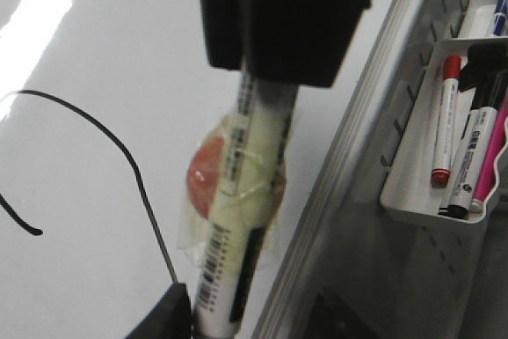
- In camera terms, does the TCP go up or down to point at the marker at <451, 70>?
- I'd say up.
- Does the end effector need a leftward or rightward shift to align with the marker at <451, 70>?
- Right, that's it.
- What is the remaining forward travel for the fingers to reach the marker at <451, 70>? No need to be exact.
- About 37 centimetres.
